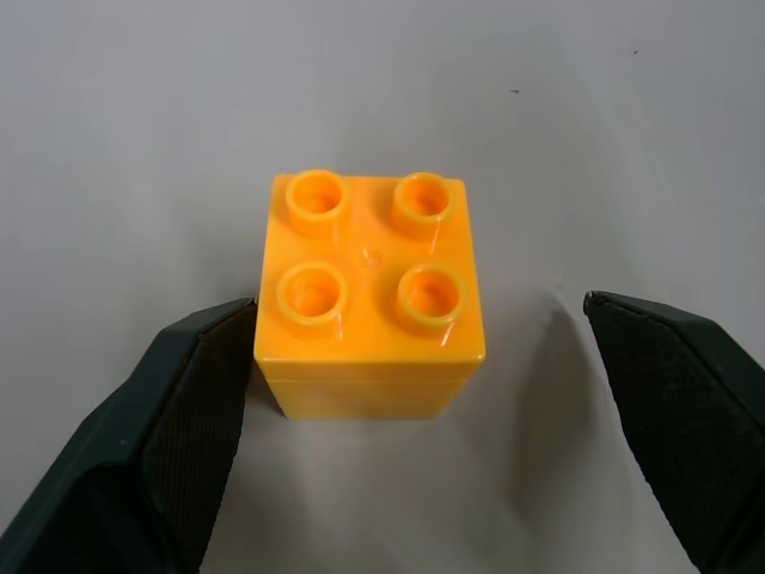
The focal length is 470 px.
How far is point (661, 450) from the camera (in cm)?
7.3
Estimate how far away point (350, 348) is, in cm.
7.2
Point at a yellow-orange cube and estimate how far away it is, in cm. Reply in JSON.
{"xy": [372, 293], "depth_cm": 7.5}
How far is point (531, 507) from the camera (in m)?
0.093
